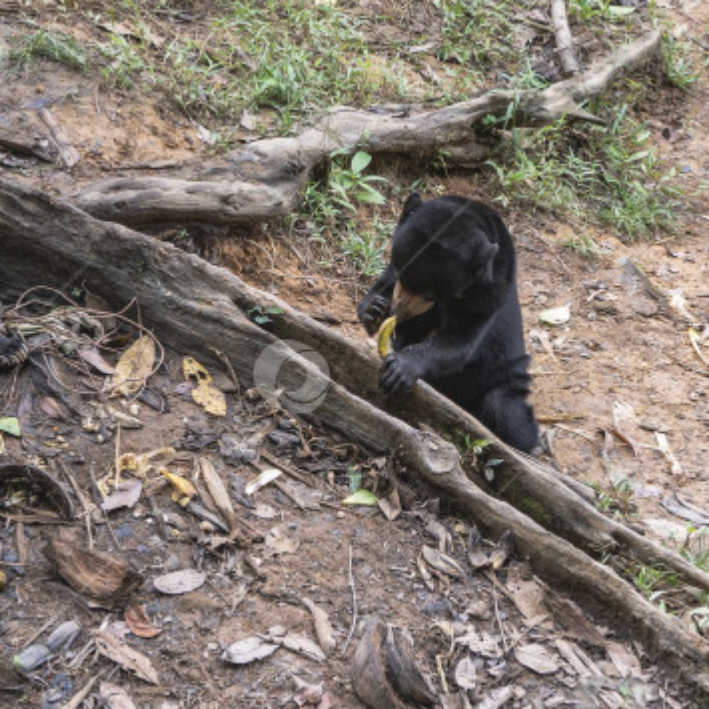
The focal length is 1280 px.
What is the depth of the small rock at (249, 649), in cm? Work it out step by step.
Edge pixels: (221, 658), (276, 643)
Real size ≈ 17.8 cm
Size in the image = sqrt((276 - 221)^2 + (658 - 643)^2) = 57 px
Distance from the camera = focal length * real size / size in the image = 1280 * 17.8 / 57 = 399.7 cm
